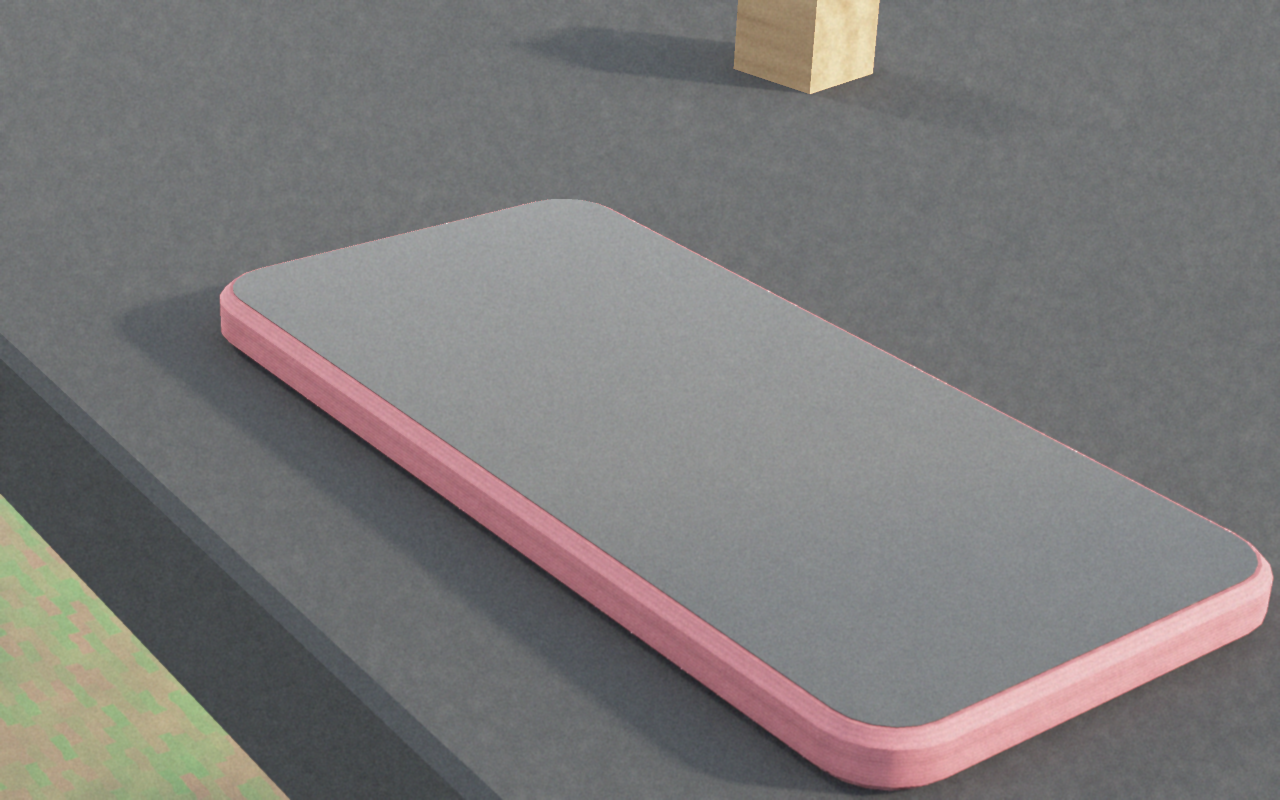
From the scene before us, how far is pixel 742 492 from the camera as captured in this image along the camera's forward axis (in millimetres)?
301

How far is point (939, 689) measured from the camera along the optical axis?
26.1cm

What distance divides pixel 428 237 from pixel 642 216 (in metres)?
0.05

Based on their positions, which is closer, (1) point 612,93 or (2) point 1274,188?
(2) point 1274,188

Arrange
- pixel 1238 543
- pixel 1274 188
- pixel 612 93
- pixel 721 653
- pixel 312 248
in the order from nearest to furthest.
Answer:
pixel 721 653
pixel 1238 543
pixel 312 248
pixel 1274 188
pixel 612 93

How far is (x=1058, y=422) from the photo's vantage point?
13.45 inches

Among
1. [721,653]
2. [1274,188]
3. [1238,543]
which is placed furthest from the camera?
[1274,188]

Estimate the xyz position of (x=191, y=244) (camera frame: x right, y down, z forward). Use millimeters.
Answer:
(-75, -26, 387)

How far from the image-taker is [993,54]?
500mm

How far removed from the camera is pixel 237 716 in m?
0.30

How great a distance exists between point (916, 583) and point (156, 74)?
241 mm

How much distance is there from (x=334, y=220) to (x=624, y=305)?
71mm

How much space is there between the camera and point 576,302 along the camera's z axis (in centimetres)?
35.3

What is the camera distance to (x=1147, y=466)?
330 mm

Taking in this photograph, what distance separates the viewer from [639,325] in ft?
1.14

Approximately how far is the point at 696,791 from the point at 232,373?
121 millimetres

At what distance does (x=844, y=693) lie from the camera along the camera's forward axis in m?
0.26

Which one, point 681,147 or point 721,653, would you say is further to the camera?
point 681,147

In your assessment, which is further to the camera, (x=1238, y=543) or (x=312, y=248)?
(x=312, y=248)

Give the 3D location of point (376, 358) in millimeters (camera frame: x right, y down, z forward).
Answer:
(-38, -6, 332)

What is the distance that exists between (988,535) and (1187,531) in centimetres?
2.6

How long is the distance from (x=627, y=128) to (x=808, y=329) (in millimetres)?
112

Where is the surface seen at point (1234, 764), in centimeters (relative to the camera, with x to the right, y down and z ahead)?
(6.8, 4.2, 26.5)
